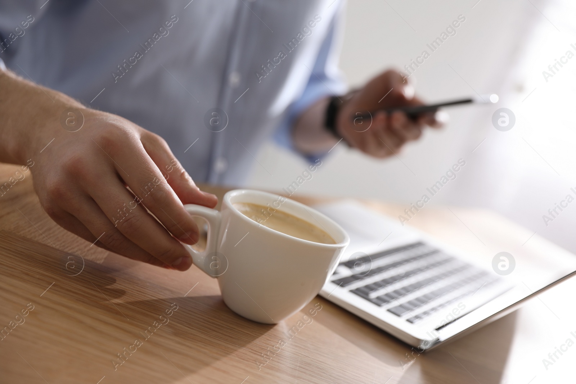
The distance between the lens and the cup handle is 40.7 cm.
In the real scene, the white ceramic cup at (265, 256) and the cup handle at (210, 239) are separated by 5.3 cm, point to point.
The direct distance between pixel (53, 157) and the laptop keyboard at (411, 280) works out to 31.1 cm.
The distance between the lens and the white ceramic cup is 37.4 cm.
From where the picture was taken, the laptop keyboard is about 50.2 cm away.
